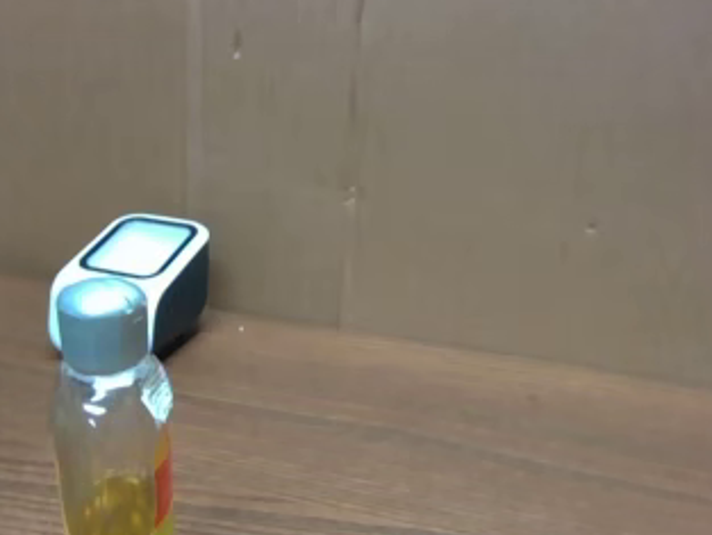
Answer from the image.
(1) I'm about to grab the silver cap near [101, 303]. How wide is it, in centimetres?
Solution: approximately 2.9 centimetres
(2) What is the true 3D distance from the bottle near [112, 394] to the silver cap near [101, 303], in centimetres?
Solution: approximately 3.3 centimetres
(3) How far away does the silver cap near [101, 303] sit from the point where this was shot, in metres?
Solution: approximately 0.254 metres
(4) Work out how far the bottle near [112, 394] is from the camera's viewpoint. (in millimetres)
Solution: approximately 263 millimetres
